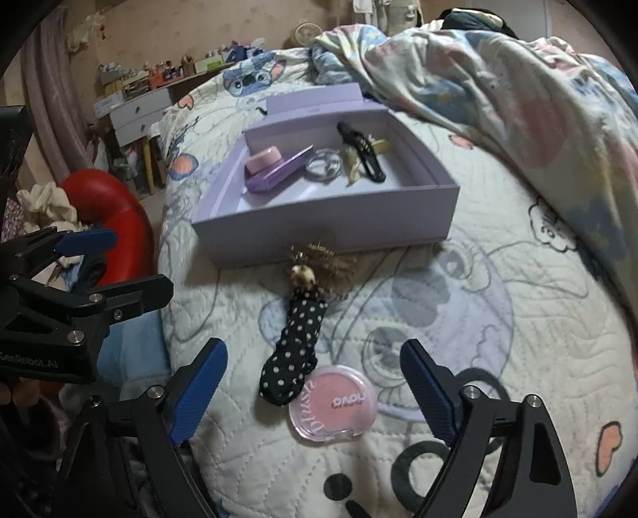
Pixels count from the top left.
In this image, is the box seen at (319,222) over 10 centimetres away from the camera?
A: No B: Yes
B
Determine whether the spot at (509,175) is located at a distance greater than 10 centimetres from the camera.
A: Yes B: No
A
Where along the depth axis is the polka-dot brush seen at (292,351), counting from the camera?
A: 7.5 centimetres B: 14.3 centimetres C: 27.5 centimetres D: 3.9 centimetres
B
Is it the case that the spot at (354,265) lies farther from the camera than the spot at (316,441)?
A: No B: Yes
B
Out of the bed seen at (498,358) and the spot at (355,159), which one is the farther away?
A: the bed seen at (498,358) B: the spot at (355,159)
B
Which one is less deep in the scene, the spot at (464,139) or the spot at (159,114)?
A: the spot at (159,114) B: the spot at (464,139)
B
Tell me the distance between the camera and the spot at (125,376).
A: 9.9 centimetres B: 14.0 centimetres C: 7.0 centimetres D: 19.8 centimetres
D
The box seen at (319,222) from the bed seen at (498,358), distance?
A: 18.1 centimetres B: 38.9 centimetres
A
